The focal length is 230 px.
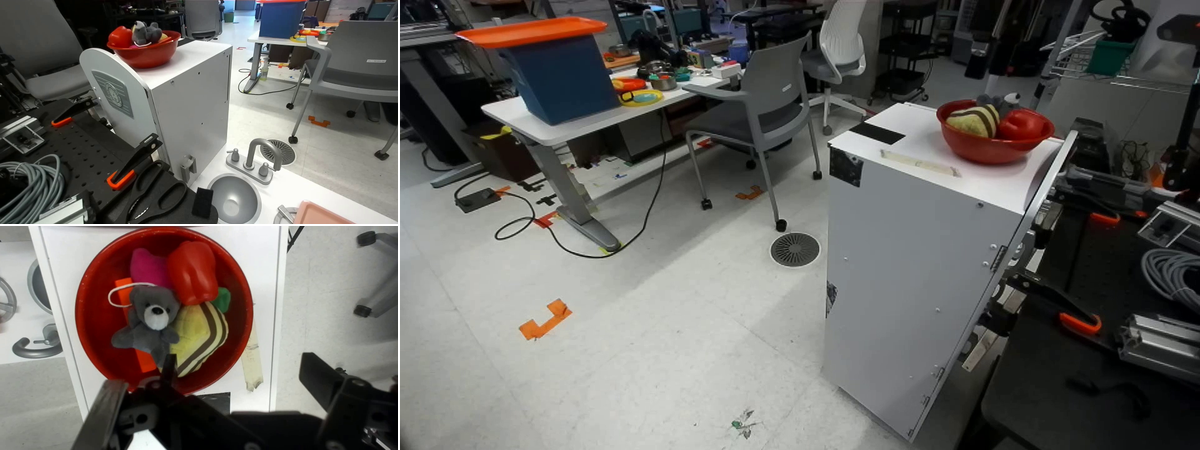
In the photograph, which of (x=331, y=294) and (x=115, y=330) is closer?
(x=115, y=330)

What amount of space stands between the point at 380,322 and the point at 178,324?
4.679 ft

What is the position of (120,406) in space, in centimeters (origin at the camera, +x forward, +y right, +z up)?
(9.8, -3.4, -2.9)

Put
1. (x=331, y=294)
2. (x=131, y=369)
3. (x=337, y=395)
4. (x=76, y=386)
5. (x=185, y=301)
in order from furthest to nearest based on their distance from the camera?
(x=331, y=294) > (x=76, y=386) > (x=131, y=369) > (x=185, y=301) > (x=337, y=395)

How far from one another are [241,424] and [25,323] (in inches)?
27.24

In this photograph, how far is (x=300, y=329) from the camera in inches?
45.39

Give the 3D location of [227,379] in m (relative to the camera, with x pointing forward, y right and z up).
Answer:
(0.291, 0.037, -0.054)

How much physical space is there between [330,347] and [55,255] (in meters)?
1.316

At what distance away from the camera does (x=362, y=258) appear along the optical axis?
1081 millimetres

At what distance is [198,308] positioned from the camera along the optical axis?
198mm

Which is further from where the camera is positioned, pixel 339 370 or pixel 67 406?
pixel 339 370

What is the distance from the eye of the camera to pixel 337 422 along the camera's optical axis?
8.3cm

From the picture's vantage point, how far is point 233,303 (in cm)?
23.0

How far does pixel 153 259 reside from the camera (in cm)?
20.1

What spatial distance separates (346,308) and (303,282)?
0.297 meters

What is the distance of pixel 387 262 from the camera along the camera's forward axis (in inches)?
43.55

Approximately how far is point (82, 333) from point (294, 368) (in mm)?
1209

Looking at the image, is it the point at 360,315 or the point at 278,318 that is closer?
the point at 278,318

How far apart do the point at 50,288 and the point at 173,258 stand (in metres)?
0.137

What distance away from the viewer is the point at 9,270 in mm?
547

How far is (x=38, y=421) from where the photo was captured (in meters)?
1.187

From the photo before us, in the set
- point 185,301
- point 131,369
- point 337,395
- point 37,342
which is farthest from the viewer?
point 37,342

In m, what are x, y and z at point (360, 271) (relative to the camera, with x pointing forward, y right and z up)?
(1.104, 0.784, 0.319)
